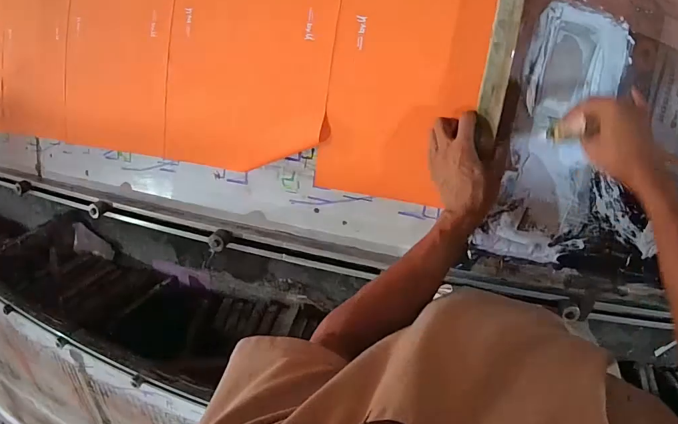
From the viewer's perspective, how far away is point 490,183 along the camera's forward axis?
1.665 feet

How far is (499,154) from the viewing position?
511 mm

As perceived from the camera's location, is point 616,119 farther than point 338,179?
No

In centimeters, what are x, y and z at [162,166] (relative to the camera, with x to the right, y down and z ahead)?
(-32.5, -8.3, 70.0)

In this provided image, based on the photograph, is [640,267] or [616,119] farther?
[640,267]

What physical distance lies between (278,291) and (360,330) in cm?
128.1

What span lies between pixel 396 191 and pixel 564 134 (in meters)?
0.266

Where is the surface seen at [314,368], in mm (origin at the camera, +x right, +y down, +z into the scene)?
(-22, 127, 318)

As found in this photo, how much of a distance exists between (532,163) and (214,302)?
1.397 metres

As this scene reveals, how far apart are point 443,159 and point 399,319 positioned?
21.9cm

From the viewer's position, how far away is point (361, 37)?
21.50 inches

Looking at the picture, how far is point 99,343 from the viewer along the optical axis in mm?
911

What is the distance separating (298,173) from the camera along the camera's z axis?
0.645 m

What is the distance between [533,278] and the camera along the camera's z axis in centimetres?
58.0

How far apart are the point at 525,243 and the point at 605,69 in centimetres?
29.5

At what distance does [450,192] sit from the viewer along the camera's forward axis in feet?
1.678

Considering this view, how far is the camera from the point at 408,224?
2.070 ft

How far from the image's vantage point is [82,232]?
1.823 meters

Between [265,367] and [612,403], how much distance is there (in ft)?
0.989

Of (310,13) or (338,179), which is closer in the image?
(310,13)

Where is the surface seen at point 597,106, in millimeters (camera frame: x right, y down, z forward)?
(289, -122, 387)
